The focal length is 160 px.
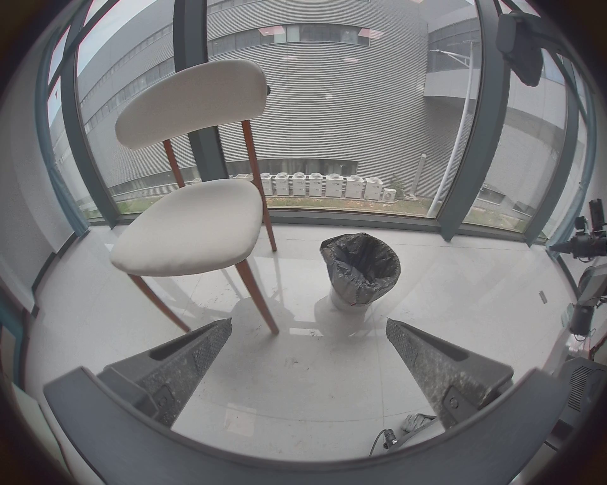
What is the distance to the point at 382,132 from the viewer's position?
68.5 cm

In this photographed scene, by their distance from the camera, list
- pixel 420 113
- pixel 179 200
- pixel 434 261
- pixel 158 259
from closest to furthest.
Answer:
pixel 158 259, pixel 179 200, pixel 420 113, pixel 434 261

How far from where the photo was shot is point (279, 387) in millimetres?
424

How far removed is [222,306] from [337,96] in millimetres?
1079

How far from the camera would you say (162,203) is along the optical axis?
0.400m

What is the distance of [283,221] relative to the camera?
3.322ft

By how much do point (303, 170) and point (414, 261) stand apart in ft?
2.594

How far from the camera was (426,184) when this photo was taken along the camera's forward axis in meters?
0.835

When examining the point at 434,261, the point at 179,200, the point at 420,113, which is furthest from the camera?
the point at 434,261

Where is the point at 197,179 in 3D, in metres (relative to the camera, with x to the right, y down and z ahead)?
(-0.686, -0.413, 0.923)

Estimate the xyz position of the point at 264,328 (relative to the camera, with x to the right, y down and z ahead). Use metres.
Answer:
(-0.142, 0.323, 0.572)

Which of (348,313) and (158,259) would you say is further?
(348,313)

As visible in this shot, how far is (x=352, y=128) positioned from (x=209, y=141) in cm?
71.9

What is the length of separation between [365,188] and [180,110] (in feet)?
3.017

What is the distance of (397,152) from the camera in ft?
2.413

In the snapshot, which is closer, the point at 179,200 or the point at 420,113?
the point at 179,200

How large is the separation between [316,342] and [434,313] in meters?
0.538

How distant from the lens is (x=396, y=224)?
37.89 inches

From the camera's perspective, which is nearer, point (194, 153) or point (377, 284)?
point (377, 284)

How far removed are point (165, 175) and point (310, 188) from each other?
1.033 m

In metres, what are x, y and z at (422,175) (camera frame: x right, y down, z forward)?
(0.707, -0.401, 0.798)

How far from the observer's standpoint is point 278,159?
2.724ft

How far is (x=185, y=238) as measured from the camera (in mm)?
276
